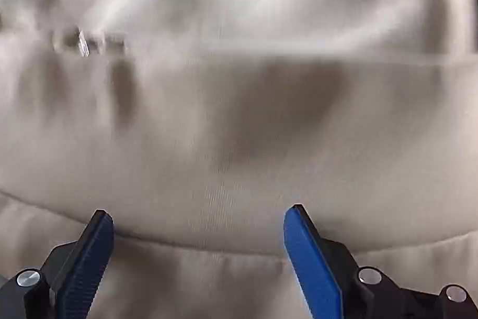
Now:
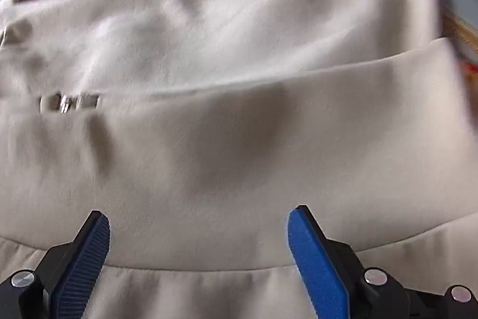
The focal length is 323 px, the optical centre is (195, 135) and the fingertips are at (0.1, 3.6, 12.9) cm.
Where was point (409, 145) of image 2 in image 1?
[446, 150]
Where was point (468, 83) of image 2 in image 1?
out of view
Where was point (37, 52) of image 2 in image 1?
out of view
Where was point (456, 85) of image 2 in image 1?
out of view
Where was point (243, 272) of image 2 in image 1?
[273, 257]
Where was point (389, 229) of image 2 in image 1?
[421, 229]
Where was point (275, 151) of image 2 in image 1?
[315, 131]
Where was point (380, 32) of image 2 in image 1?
[424, 32]
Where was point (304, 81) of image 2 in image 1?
[349, 64]
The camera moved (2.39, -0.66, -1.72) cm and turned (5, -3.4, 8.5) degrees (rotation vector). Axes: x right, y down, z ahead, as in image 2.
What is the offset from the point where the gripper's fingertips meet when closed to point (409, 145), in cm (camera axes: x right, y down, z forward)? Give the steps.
Same point in image 1: (446, 150)
Lens distortion: too large to triangulate
Estimated depth ≈ 12.5 cm
Right of the camera ≈ 9.8 cm
Down from the camera ≈ 0.5 cm
From the fingertips = (right, down, depth) − fingertips = (9.8, 0.5, 12.5) − (0.1, 3.6, 12.9) = (9.7, -3.1, -0.4) cm
Would closing now pinch that exact spot? no
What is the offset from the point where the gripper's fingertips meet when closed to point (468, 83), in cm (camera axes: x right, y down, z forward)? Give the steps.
Same point in image 1: out of view, so can't triangulate
Estimated depth ≈ 14.3 cm
Right of the camera ≈ 16.8 cm
Down from the camera ≈ -3.2 cm
From the fingertips = (right, down, depth) − fingertips = (16.8, -3.2, 14.3) − (0.1, 3.6, 12.9) = (16.7, -6.8, 1.4) cm
Would closing now pinch that exact spot? no
